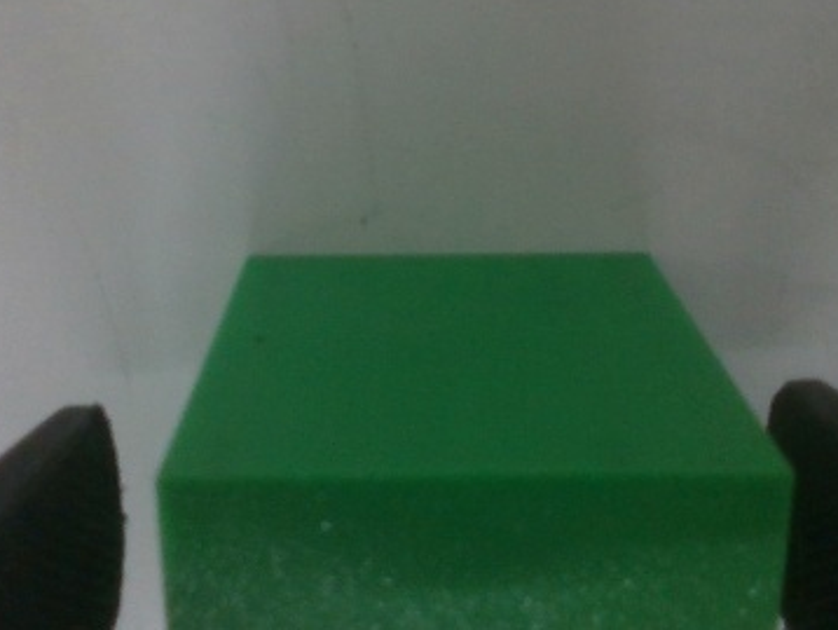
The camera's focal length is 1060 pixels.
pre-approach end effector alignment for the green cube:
right by 0.2 cm / up by 2.0 cm
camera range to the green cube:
9.9 cm
